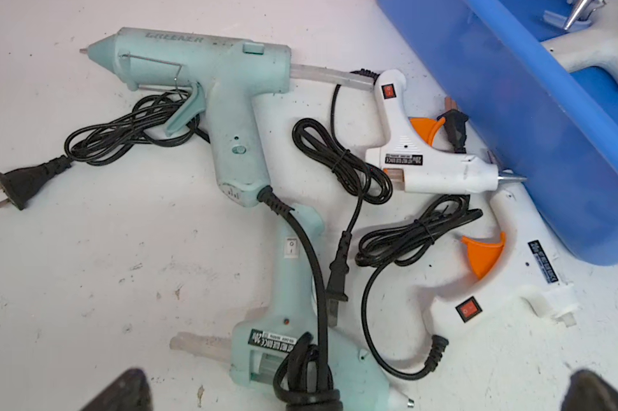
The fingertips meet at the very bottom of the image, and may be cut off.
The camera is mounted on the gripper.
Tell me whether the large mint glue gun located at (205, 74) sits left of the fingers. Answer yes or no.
yes

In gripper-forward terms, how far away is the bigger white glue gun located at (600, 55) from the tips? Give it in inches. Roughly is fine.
approx. 13 inches

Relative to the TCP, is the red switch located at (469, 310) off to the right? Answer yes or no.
yes

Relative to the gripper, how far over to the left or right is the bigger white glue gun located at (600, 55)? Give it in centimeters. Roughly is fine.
23 centimeters to the right

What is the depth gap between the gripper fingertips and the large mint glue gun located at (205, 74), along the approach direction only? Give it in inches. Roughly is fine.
approx. 10 inches

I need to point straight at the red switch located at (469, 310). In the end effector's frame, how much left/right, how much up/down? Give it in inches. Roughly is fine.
3 inches to the right / 5 inches down

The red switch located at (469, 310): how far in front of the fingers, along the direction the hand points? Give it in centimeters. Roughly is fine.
approx. 14 centimeters

